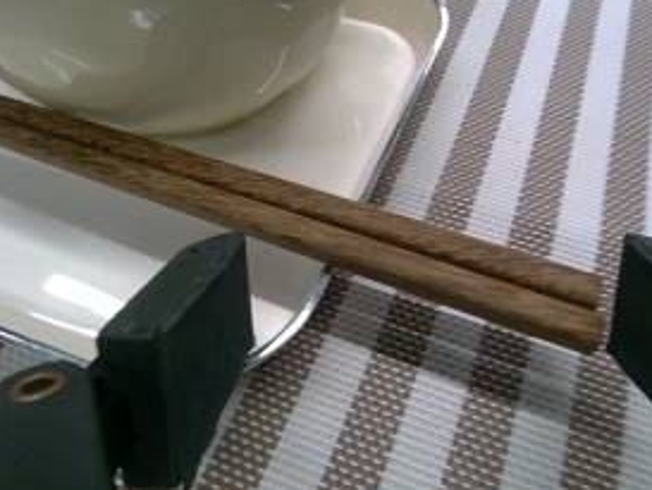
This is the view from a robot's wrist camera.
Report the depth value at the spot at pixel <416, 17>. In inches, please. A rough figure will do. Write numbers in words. Seven inches.
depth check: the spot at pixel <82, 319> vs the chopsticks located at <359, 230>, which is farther The spot at pixel <82, 319>.
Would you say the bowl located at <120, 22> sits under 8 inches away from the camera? Yes.
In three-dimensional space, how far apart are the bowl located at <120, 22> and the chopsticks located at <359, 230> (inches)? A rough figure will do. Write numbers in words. Two inches.
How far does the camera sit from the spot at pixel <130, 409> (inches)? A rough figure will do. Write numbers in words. Three inches.
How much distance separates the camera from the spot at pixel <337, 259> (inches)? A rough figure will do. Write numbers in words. Four inches.
